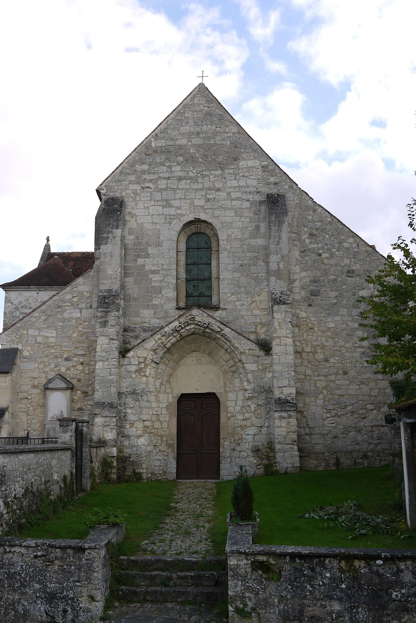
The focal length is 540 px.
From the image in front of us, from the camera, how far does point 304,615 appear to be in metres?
5.94

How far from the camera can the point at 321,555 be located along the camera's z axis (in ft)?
19.8

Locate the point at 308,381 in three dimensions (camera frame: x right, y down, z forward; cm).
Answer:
(291, 204, 1567)

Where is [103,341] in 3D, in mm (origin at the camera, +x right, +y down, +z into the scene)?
(-2878, 834, 14944)

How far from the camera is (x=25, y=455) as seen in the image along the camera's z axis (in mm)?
8276

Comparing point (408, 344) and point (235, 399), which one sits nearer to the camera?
point (408, 344)

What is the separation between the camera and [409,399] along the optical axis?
9253 mm

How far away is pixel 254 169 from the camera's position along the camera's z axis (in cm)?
1680

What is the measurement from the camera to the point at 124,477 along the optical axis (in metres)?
14.4

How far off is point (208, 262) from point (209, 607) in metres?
11.1

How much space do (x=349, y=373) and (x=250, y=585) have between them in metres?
10.3

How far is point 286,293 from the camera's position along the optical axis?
1519 cm

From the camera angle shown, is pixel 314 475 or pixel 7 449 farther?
pixel 314 475

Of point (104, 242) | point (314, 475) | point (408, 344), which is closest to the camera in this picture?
point (408, 344)

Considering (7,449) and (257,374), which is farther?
(257,374)

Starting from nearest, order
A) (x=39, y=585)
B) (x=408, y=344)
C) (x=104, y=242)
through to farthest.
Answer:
1. (x=39, y=585)
2. (x=408, y=344)
3. (x=104, y=242)

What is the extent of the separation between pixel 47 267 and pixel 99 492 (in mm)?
12668

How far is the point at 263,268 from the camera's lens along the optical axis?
52.7 ft

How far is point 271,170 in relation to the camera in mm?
16794

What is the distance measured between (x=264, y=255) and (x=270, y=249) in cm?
45

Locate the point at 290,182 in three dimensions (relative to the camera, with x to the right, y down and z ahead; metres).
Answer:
(2.58, -4.06, 17.13)

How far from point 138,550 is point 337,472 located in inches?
294

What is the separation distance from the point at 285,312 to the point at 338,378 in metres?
2.62
